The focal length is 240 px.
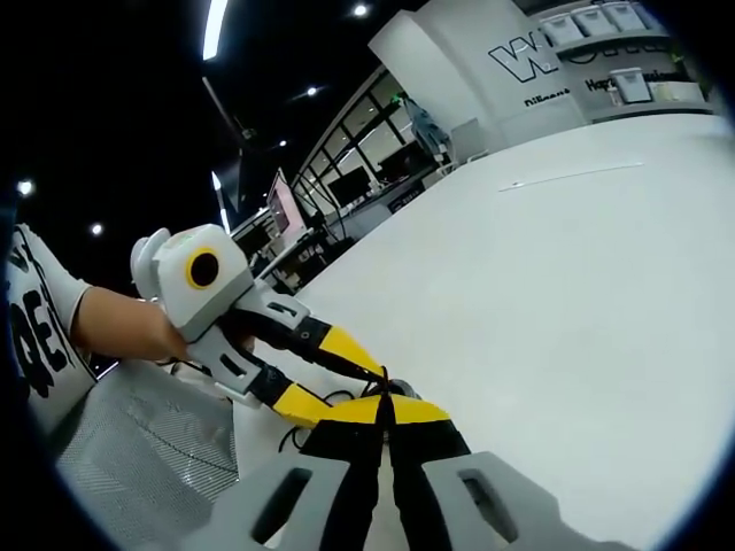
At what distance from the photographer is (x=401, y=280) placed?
0.33 metres

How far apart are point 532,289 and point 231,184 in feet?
3.20

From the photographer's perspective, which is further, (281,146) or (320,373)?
(281,146)

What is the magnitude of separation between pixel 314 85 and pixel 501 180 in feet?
11.76

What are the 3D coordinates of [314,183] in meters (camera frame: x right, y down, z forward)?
(-1.328, -2.032, 4.608)

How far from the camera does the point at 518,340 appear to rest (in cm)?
13.8

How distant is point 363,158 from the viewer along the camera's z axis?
377.8 cm

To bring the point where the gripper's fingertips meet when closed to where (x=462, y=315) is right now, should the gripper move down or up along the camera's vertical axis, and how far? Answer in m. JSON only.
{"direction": "up", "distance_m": 0.033}

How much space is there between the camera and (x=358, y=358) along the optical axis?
152mm

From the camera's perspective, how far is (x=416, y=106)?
6.203ft

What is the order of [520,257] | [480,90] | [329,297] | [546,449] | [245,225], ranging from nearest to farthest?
1. [546,449]
2. [520,257]
3. [329,297]
4. [480,90]
5. [245,225]

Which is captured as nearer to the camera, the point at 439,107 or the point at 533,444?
the point at 533,444

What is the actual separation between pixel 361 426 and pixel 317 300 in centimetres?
43.0

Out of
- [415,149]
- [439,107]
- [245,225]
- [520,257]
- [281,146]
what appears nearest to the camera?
[520,257]

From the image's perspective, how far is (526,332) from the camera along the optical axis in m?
0.14

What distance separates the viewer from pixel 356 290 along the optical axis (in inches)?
15.68

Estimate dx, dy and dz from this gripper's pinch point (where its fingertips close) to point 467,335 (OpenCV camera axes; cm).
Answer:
(6.3, -2.1, 4.6)

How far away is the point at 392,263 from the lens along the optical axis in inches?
16.18

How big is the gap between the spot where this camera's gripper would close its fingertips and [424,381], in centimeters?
4.5

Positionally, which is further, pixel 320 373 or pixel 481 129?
pixel 481 129

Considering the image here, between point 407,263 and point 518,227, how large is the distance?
0.18 metres

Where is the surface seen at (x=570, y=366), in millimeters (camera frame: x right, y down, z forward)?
(105, 47, 96)

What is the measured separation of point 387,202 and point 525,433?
2.14 m

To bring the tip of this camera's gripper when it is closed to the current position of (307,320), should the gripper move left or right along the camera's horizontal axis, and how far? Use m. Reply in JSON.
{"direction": "left", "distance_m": 0.055}

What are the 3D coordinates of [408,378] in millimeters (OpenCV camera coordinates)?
(22, 72, 171)

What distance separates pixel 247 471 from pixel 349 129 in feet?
14.27

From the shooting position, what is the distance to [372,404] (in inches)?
3.73
